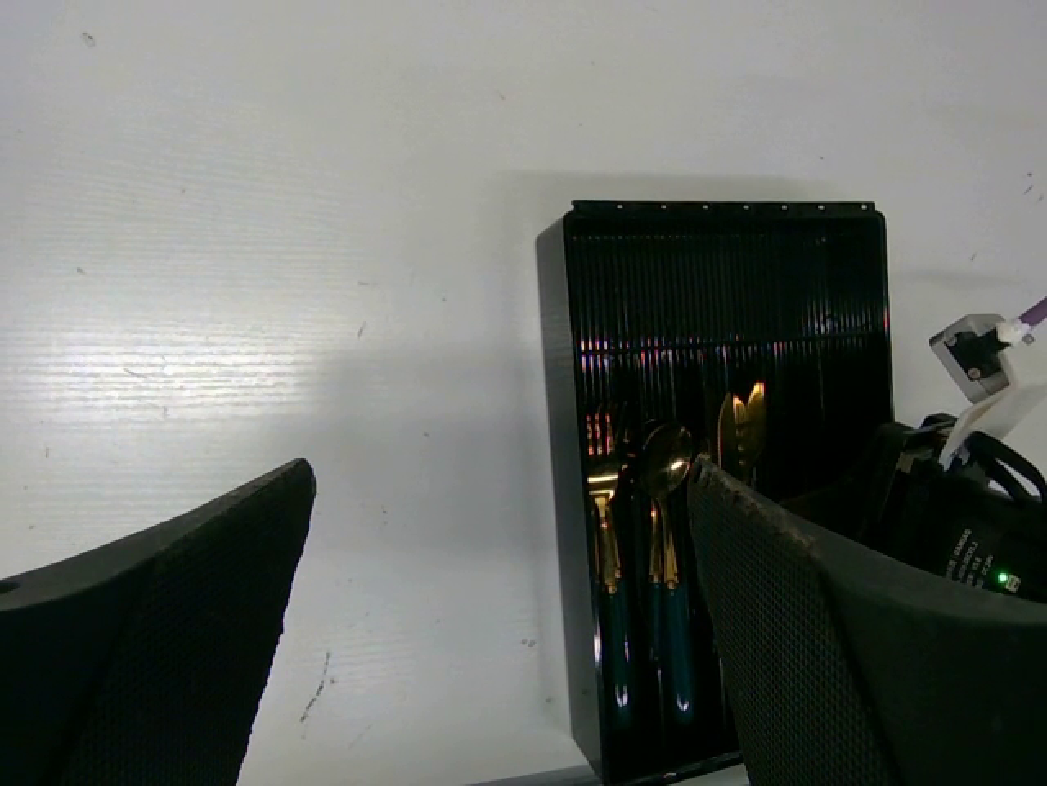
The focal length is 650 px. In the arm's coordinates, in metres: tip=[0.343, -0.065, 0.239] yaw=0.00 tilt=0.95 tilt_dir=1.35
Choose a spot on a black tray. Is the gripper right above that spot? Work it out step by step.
Black tray: pixel (678, 303)
Going straight down, the gripper lands at: (394, 437)
Offset right in the image ≈ 0.174 m
Offset up in the image ≈ 0.085 m
Image right, in the arm's axes = (cos(yaw), sin(yaw)) = (cos(0.00), sin(0.00)) = (1.000, 0.000)
Image up, in the arm's axes = (-sin(yaw), cos(yaw)) = (0.000, 1.000)
Move = offset right × image right + offset up × image up = 0.174 × (1.000, 0.000) + 0.085 × (0.000, 1.000) = (0.174, 0.085) m
Goal = tip + move = (0.343, -0.065) + (0.174, 0.085) = (0.517, 0.020) m
Distance to move = √(0.174² + 0.085²) = 0.194 m
Lined up (within 0.02 m)? 0.194 ≥ 0.02, so no
